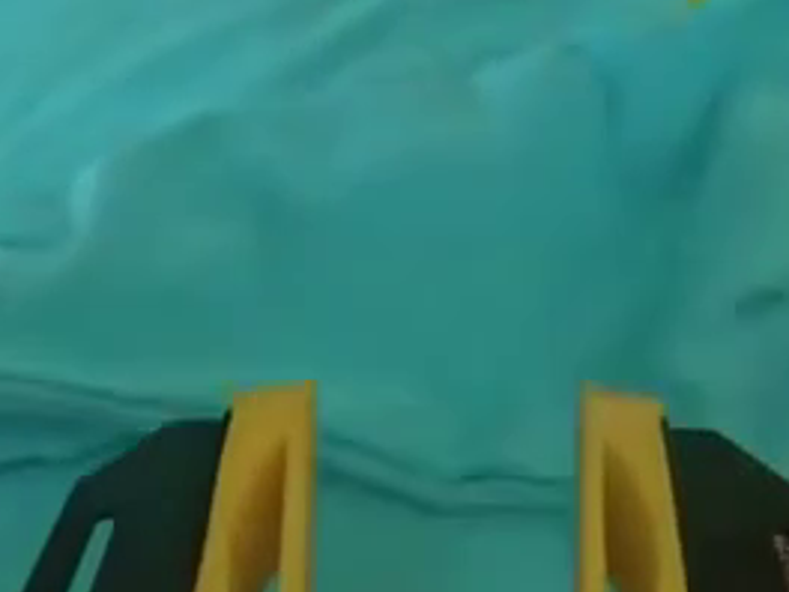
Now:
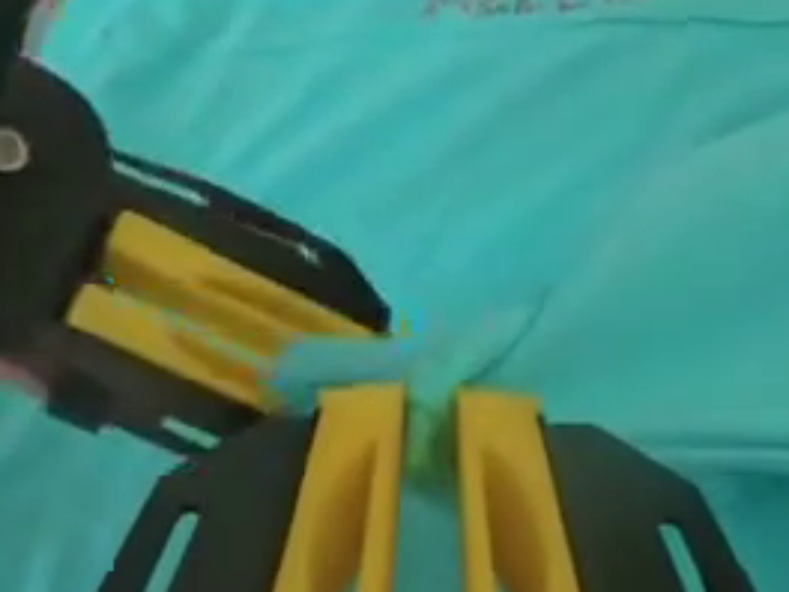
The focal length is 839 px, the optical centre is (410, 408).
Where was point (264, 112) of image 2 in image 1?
out of view
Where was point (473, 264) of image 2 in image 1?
[89, 95]
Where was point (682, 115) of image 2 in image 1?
out of view
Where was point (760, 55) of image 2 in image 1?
out of view
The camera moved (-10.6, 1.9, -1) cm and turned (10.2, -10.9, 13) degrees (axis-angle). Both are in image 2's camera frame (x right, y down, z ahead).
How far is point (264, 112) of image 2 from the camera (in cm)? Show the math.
Match in image 1: out of view, so can't triangulate
Estimated depth ≈ 41.5 cm
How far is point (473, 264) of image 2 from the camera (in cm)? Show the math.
Match in image 1: (89, 95)
Lens distortion: too large to triangulate
Estimated depth ≈ 33.6 cm
